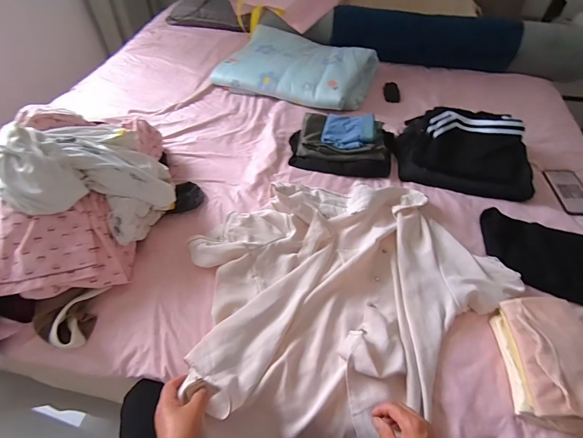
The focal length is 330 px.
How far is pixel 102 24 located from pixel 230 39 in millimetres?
832

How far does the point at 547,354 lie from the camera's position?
20.61 inches

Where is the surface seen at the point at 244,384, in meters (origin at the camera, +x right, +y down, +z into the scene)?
(-0.077, 0.270, 0.539)

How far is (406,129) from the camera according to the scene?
1.015 metres

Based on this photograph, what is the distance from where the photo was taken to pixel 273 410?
56.0 cm

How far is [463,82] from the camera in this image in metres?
1.230

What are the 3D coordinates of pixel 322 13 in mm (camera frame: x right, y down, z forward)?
(121, -797, 1272)

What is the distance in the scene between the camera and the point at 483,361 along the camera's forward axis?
1.923ft

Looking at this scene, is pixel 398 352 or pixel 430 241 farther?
pixel 430 241

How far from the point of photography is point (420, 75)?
1.269m

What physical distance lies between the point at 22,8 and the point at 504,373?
7.191 feet

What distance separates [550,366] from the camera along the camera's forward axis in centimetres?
51.4

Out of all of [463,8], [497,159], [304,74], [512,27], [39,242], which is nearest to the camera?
[39,242]

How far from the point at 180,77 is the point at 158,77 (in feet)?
0.279

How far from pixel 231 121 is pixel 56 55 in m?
1.295

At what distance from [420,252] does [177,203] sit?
0.567 metres

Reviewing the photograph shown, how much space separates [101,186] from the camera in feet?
2.131

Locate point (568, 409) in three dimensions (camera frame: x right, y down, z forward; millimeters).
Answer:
(398, 273, 482)

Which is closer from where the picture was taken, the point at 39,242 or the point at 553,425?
the point at 553,425

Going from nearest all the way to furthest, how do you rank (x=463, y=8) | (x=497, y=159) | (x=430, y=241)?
(x=430, y=241) → (x=497, y=159) → (x=463, y=8)

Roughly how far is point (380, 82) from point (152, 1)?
1.635 m

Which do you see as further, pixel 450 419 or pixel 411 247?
pixel 411 247

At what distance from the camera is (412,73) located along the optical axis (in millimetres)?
1281
